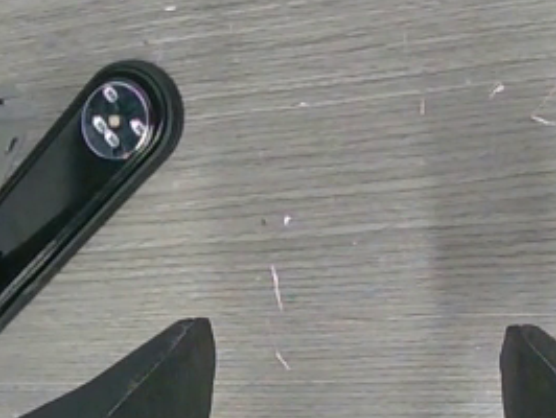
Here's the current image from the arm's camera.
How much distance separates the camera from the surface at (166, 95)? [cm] 30.9
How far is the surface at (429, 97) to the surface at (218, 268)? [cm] 10.0
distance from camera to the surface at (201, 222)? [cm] 31.1
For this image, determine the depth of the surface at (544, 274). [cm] 26.1
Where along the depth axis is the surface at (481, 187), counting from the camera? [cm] 26.9
